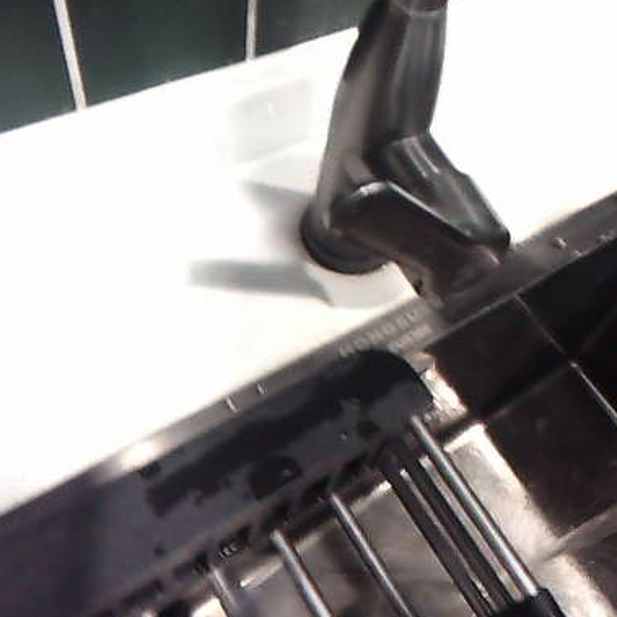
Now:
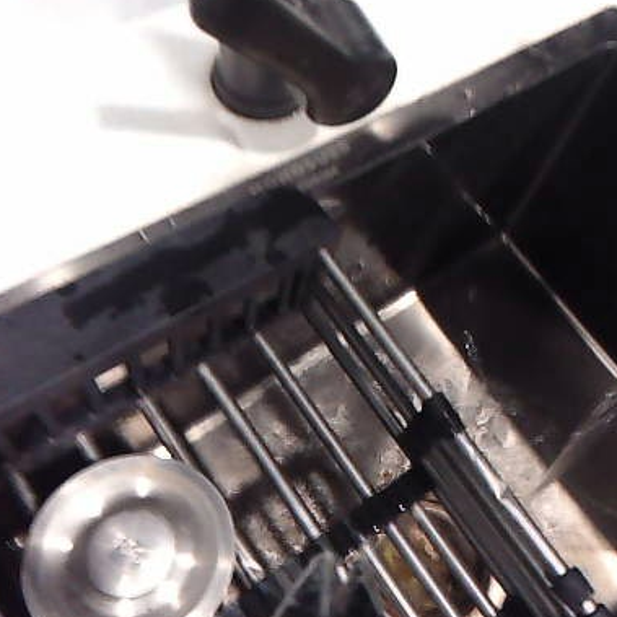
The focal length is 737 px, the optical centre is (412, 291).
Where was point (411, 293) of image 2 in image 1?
[477, 425]
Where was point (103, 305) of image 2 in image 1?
[187, 489]
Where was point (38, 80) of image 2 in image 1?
[126, 232]
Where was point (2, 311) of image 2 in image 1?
[81, 495]
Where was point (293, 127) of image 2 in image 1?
[384, 280]
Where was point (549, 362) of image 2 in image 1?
out of view
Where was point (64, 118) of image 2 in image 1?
[151, 272]
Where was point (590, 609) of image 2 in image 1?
out of view
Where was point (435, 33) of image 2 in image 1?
[523, 176]
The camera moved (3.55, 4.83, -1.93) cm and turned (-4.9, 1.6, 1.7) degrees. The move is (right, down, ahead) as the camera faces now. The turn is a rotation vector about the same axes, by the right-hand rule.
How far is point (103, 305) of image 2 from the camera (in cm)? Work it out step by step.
Match in image 1: (187, 489)
Lens distortion: small
With the camera's turn undone = (187, 489) rotated by (4.9, -1.6, -1.7) degrees = (174, 431)
Shift in y = 431 − 305 = 126 px
Pixels from centre = 431 − 291 = 140 px
Depth = (focal length × move down − pixels from centre × move ahead) / shift = (737 × 4.83 − 140 × (-1.93)) / 126 = (3559.71 − (-270.2)) / 126 = 3829.91 / 126 = 30.4 cm
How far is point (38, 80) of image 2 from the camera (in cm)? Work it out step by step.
Match in image 1: (126, 232)
Lens distortion: small
With the camera's turn undone = (126, 232) rotated by (4.9, -1.6, -1.7) degrees = (96, 176)
Shift in y = 176 − 80 = 96 px
Pixels from centre = 176 − 291 = -115 px
Depth = (focal length × move down − pixels from centre × move ahead) / shift = (737 × 4.83 − (-115) × (-1.93)) / 96 = (3559.71 − 221.95) / 96 = 3337.76 / 96 = 34.8 cm
